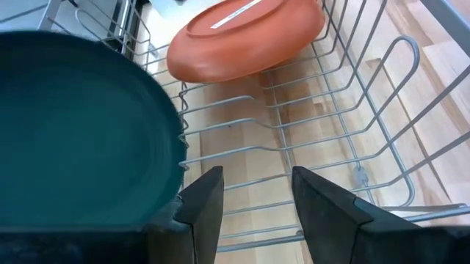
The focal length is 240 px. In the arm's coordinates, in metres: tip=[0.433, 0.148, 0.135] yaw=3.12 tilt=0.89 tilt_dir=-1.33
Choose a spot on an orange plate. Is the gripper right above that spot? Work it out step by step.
Orange plate: at (247, 34)
Going straight down, the gripper lands at: (292, 220)
Offset right in the picture ≈ -0.015 m
Offset up in the picture ≈ 0.157 m
Picture right, in the arm's axes = (cos(yaw), sin(yaw)) = (cos(3.12), sin(3.12)) = (-1.000, 0.022)
Picture up, in the arm's axes = (-sin(yaw), cos(yaw)) = (-0.022, -1.000)
Move = offset right × picture right + offset up × picture up = -0.015 × (-1.000, 0.022) + 0.157 × (-0.022, -1.000) = (0.012, -0.157) m
New position = tip + move = (0.433, 0.148) + (0.012, -0.157) = (0.445, -0.009) m
Distance to move = √(0.012² + (-0.157)²) = 0.157 m
Lined up (within 0.02 m)? 0.157 ≥ 0.02, so no
